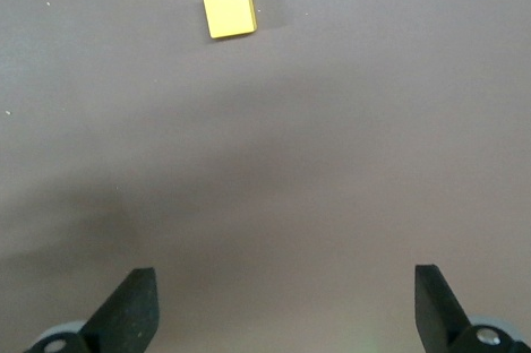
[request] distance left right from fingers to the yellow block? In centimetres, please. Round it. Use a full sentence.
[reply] The sideways correction needed to align the end effector with the yellow block is 8 centimetres to the left.
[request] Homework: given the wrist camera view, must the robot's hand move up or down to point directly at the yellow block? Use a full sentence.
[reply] To point straight at the yellow block, the robot's hand shifts in its camera picture up.
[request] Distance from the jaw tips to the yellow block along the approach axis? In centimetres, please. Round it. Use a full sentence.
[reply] For the fingertips to be even with the yellow block, the arm must advance 36 centimetres.
